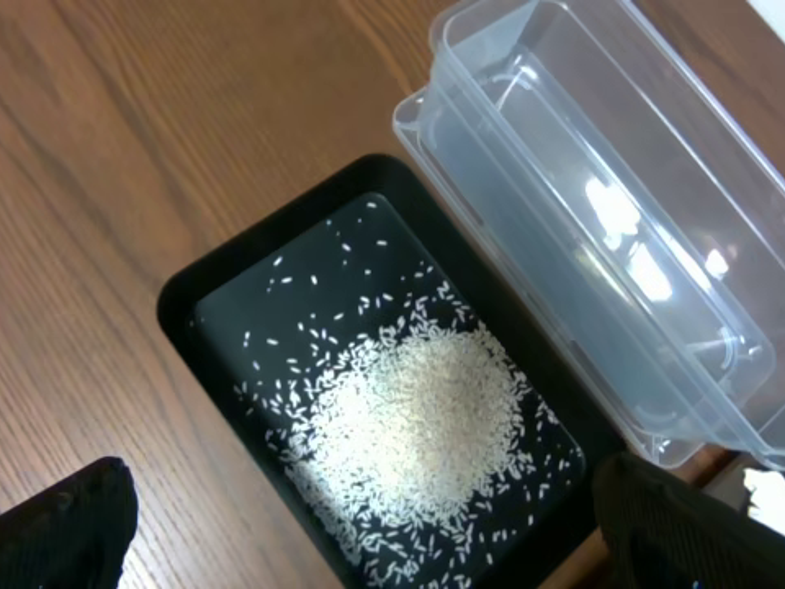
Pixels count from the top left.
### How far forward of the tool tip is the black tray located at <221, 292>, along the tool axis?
Still 239 millimeters.

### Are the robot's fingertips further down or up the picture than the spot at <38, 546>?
The robot's fingertips are further up in the picture.

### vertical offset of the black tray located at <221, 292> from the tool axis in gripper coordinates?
Shift 77 millimeters down.

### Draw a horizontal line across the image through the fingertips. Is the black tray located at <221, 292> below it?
No.

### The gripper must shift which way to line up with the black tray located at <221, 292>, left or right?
Should be left.

